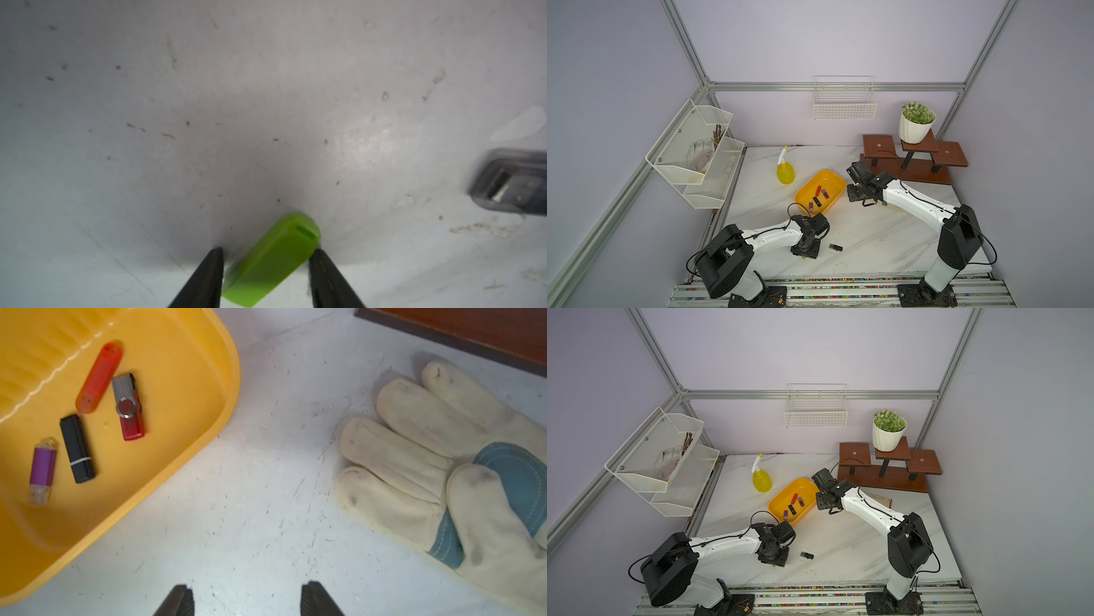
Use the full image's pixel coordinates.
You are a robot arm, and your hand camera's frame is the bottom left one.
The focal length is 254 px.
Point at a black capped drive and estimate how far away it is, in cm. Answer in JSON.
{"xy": [77, 448], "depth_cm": 22.2}
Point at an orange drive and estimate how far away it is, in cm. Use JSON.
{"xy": [99, 378], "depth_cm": 22.6}
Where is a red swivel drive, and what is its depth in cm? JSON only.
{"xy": [129, 407], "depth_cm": 21.9}
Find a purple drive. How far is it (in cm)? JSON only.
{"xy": [43, 470], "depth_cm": 22.4}
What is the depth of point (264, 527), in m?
0.222
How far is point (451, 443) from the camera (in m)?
0.208
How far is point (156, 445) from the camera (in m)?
0.227
